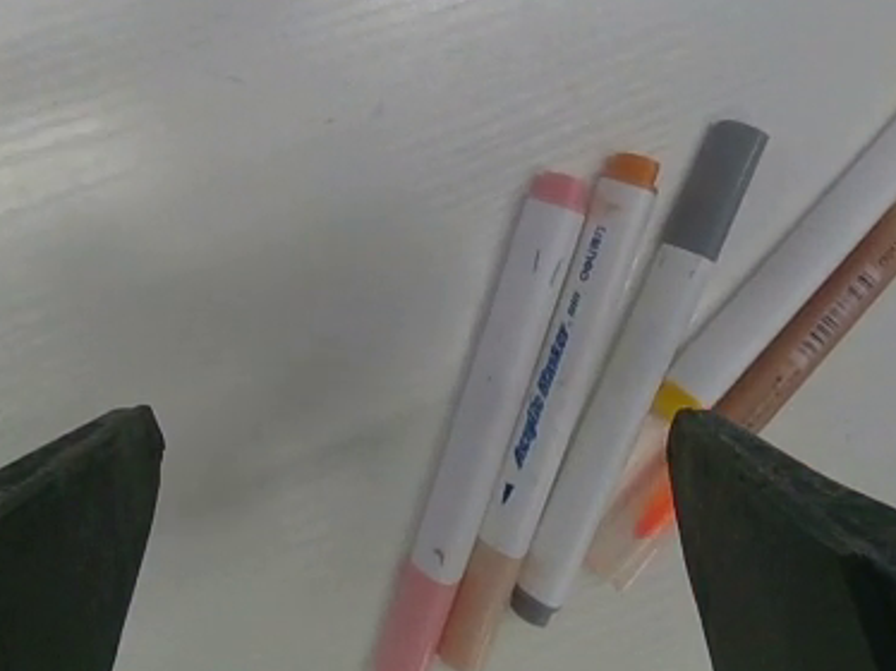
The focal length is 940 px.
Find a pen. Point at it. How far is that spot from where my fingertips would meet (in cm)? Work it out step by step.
Where the fingertips would meet: pixel (413, 424), depth ≈ 14.9 cm
Pen: pixel (542, 248), depth ≈ 20.1 cm
Ahead = object depth - fingertip depth = 20.1 - 14.9 = 5.2 cm
Right of the fingertips ≈ 2.6 cm
Down from the fingertips ≈ -3.2 cm
Straight-line distance = √(ahead² + right² + down²) = √(5.2² + 2.6² + (-3.2)²) = 6.6 cm
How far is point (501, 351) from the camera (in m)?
0.206
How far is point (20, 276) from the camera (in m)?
0.182
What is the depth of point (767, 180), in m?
0.215
